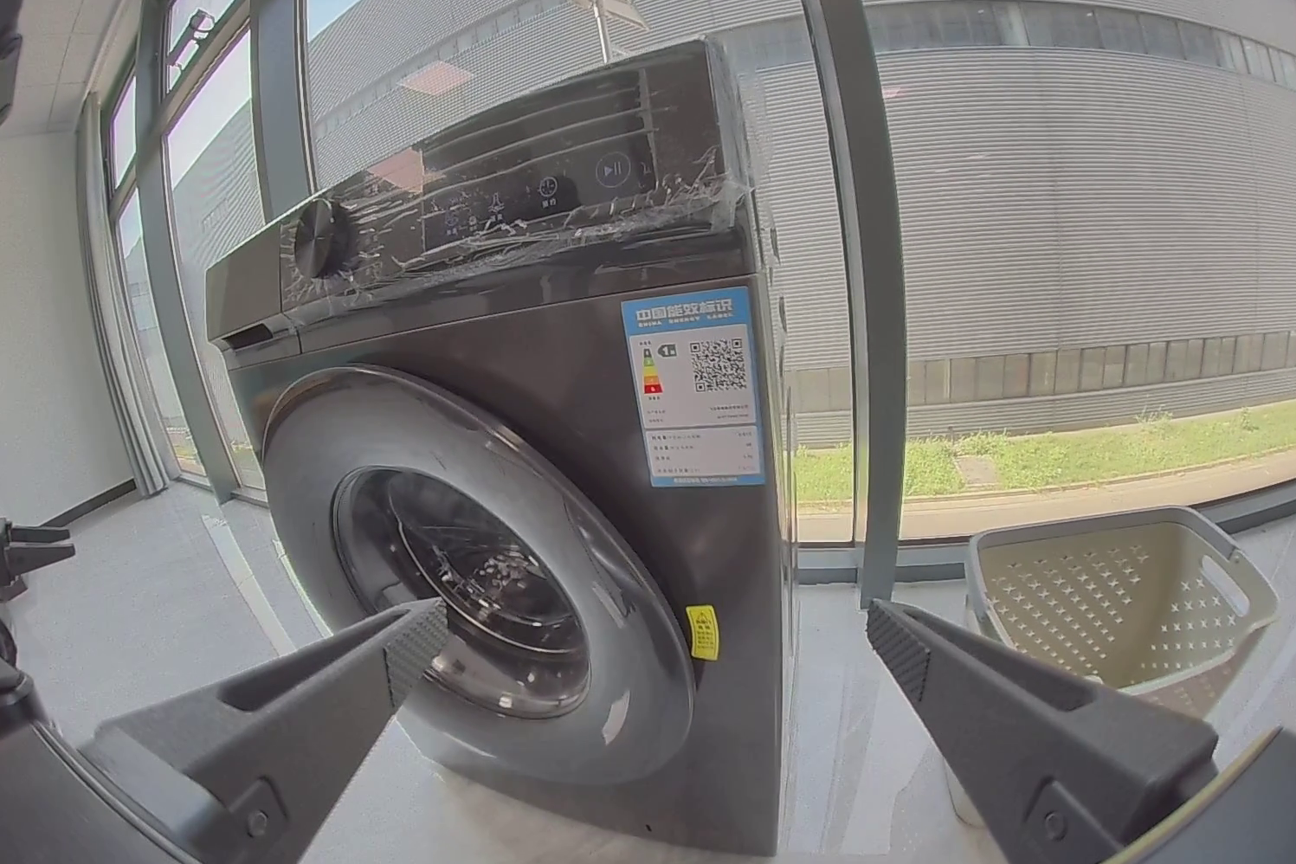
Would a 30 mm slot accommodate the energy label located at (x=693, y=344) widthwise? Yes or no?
No.

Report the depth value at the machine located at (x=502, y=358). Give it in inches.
The camera is 10.4 in from the machine located at (x=502, y=358).

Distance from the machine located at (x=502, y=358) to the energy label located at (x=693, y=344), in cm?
Close to 11.7 cm.

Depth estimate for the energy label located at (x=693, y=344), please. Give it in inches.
Looks like 9.0 in.

